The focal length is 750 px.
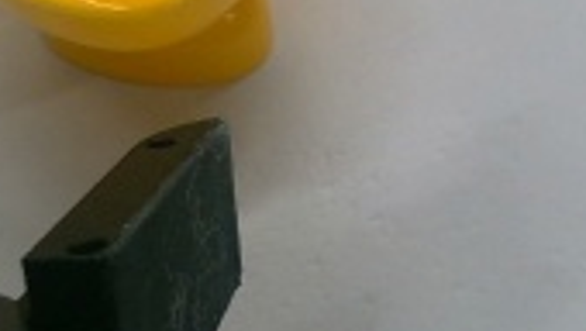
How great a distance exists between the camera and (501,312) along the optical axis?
0.490 ft

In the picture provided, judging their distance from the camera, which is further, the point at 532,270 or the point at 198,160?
the point at 532,270

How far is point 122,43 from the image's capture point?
13.1 centimetres

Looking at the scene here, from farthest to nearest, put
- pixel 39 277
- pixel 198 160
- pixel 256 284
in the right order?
1. pixel 256 284
2. pixel 198 160
3. pixel 39 277

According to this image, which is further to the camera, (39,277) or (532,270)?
(532,270)

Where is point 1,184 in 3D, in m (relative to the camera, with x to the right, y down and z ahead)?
(-0.056, 0.004, 0.160)

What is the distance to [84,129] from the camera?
16.6 centimetres

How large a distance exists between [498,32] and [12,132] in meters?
0.11

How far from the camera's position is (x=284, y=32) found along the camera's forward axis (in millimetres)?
180

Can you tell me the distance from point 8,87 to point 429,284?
0.10 meters

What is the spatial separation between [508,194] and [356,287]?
41 millimetres

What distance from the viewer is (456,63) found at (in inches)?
6.99

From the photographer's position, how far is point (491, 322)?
0.15 meters

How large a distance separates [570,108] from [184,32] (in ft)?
0.31

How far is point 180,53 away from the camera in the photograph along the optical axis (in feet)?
0.52

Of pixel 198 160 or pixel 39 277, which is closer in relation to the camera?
pixel 39 277

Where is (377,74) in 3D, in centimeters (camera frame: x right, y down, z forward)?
(2.0, -2.1, 17.5)

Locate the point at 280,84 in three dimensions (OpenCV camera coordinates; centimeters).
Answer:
(-0.2, -1.8, 17.3)

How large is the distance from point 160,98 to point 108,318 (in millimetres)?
97

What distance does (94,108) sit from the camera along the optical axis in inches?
6.63

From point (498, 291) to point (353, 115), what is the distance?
0.167 feet

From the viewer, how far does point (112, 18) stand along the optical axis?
0.402 feet

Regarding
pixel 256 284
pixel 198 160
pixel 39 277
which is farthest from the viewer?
pixel 256 284
